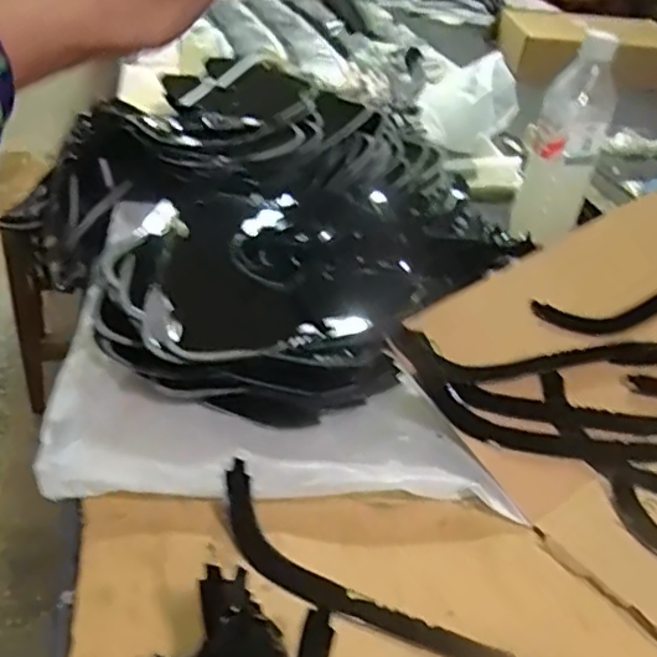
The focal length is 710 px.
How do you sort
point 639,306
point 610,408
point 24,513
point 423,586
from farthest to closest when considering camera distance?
point 24,513, point 639,306, point 610,408, point 423,586

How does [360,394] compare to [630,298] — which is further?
[630,298]

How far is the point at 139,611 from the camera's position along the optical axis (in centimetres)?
38.7

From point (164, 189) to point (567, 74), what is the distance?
1.460ft

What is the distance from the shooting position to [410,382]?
1.801 ft

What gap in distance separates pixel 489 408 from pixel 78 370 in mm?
309

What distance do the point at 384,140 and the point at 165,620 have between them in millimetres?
629

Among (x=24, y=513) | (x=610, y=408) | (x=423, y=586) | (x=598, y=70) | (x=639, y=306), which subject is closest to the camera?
(x=423, y=586)

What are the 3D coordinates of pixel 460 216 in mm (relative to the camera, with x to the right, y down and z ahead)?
(134, -114, 744)

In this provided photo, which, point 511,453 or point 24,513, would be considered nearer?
point 511,453

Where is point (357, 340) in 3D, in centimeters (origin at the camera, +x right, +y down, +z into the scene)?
(2.1, 0.9, 51.8)

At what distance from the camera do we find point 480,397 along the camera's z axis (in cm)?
53.1

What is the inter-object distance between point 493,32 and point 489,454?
4.832 feet

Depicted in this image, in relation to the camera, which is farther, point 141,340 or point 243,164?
point 243,164

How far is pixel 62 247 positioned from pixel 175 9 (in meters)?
0.535

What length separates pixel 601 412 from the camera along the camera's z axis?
1.774ft

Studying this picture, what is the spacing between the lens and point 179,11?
1.071ft

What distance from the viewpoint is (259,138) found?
30.78 inches

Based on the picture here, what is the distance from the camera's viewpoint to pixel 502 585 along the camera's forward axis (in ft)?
1.435

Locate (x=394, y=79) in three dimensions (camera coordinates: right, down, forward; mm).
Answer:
(102, -385, 1139)

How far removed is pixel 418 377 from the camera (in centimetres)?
53.0

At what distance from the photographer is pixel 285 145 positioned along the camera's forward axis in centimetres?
77.6

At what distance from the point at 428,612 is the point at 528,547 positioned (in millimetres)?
89
